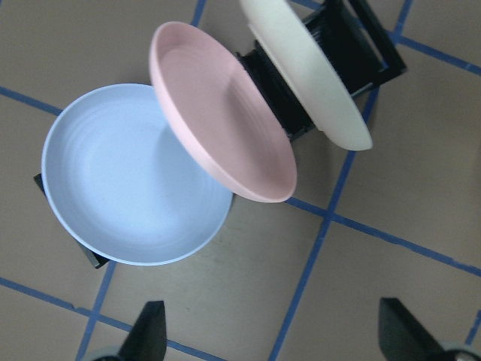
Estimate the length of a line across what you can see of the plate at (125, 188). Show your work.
True size ≈ 20.5 cm
Opposite edges: (69, 105), (183, 257)
Size in the image = sqrt((183 - 69)^2 + (257 - 105)^2) = 190 px
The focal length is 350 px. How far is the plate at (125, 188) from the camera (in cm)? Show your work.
Depth = focal length * true size / size in the image = 350 * 20.5 / 190 = 37.8 cm
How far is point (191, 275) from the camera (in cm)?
44.7
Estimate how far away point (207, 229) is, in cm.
38.9
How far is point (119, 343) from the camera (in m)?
0.45
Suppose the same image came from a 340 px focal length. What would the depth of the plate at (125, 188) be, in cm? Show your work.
Depth = focal length * true size / size in the image = 340 * 20.5 / 190 = 36.7 cm
